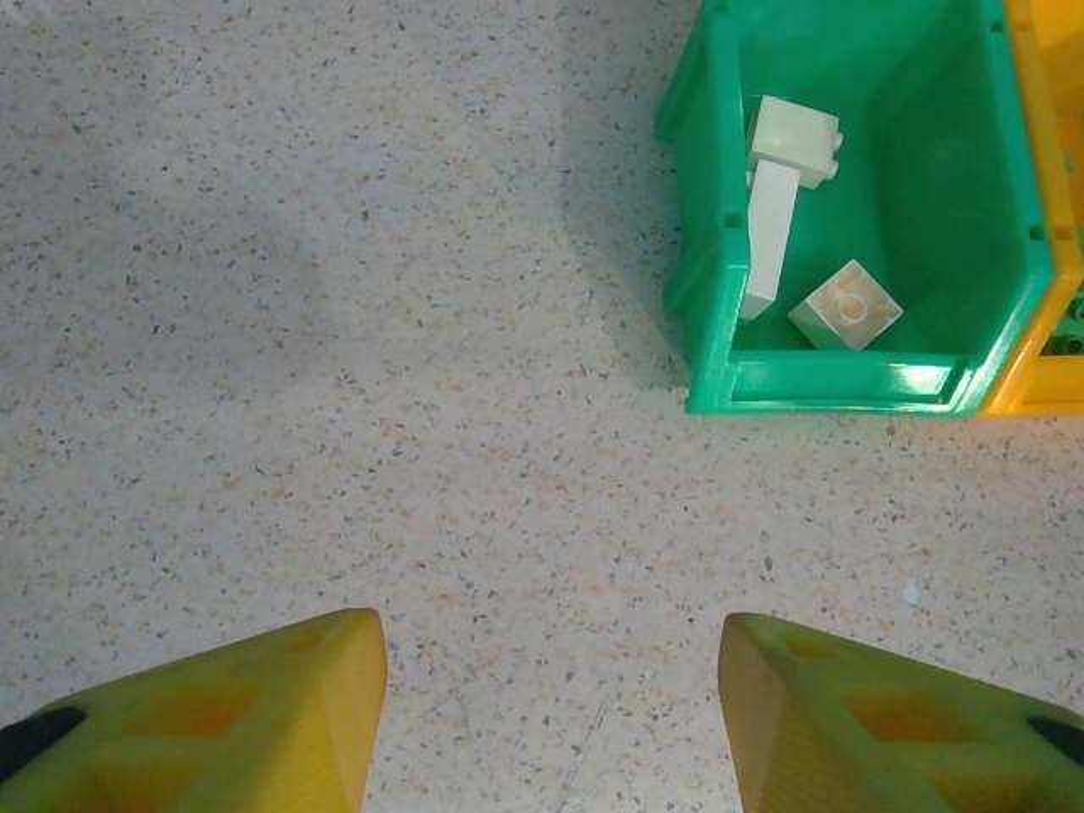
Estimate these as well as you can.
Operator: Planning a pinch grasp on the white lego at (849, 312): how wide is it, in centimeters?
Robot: 3.6
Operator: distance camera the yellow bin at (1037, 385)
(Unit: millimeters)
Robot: 260
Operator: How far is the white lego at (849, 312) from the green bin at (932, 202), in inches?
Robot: 2.2
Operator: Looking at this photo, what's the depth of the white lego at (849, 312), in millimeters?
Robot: 281
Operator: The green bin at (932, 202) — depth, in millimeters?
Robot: 275
